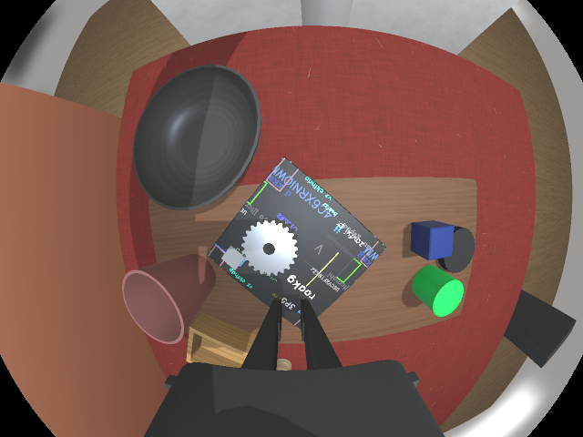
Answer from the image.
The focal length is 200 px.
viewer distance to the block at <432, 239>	164mm
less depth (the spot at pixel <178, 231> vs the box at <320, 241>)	the box at <320, 241>
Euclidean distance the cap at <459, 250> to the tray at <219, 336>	320mm
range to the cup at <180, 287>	151mm
